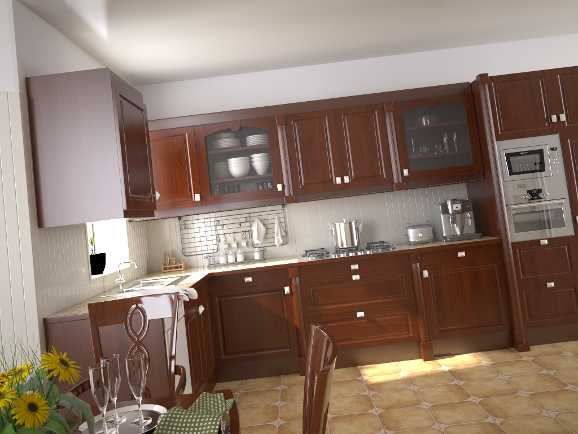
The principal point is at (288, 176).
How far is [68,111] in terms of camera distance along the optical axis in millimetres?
2557

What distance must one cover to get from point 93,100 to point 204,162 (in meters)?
1.40

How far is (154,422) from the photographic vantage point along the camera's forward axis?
1117 millimetres

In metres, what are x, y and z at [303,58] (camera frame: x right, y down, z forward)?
(0.13, -0.99, 4.18)

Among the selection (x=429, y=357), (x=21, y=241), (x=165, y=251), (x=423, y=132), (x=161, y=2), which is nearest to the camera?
(x=21, y=241)

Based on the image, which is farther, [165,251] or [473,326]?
[165,251]

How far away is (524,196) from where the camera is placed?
3731 millimetres

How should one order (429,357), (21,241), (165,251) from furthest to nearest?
(165,251), (429,357), (21,241)

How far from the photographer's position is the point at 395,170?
12.6 feet

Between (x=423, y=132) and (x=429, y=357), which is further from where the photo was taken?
(x=423, y=132)

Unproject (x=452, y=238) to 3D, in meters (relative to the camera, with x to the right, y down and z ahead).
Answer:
(1.26, 0.47, 3.82)

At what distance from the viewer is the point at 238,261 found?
4150 millimetres

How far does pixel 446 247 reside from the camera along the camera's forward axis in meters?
3.66

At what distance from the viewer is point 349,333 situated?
3.67m

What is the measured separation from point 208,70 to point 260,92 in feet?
1.64

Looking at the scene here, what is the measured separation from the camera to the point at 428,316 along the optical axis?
3.67m

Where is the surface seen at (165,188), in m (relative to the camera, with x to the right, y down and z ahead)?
(-0.96, 0.09, 3.88)

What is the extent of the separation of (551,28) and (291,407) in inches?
142

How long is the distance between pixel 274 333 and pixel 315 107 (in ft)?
5.73

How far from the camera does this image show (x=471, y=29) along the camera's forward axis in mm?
3946

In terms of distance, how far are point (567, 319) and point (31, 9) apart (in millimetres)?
4068

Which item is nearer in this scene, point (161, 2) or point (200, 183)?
point (161, 2)

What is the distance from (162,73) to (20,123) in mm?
1780
